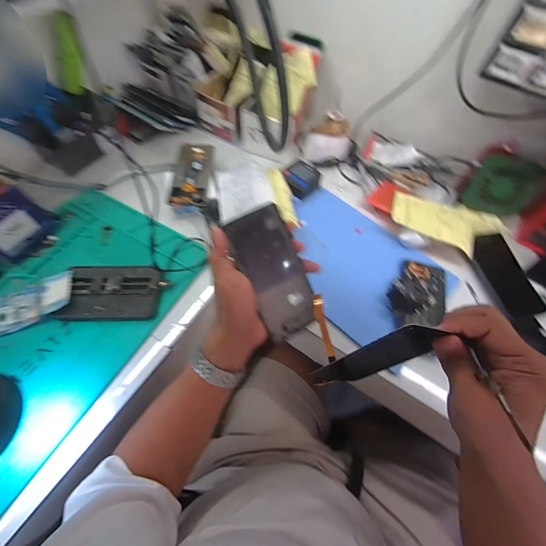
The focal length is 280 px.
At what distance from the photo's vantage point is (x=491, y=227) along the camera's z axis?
0.532 metres

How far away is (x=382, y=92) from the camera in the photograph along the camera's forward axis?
1.888 ft

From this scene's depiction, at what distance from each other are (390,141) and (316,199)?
0.238 m

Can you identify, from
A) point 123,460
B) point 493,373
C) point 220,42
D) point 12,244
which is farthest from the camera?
point 220,42

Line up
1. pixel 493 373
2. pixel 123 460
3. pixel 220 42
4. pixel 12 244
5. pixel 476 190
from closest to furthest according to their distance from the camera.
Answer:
pixel 493 373
pixel 123 460
pixel 12 244
pixel 476 190
pixel 220 42

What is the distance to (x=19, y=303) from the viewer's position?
1.379 feet

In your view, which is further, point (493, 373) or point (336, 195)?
point (336, 195)

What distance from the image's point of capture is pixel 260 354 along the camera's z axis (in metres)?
0.613

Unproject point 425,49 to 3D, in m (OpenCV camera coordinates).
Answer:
(0.269, -0.394, 0.489)

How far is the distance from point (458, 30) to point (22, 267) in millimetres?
775

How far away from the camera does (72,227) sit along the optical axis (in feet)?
1.607

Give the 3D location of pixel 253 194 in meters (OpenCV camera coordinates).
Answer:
(-0.035, -0.142, 0.500)

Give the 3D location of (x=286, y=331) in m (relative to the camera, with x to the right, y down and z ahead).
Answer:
(0.017, 0.073, 0.346)

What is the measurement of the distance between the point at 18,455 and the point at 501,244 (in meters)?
0.819

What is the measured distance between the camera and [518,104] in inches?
19.77

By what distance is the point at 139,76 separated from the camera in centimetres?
65.2

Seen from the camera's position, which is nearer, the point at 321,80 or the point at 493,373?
the point at 493,373

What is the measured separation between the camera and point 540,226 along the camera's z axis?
0.513 m

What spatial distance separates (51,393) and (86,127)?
48.3 cm

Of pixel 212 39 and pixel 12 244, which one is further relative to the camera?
pixel 212 39

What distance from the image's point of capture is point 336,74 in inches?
24.09

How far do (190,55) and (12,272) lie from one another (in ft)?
1.661

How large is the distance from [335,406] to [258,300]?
34.78 inches
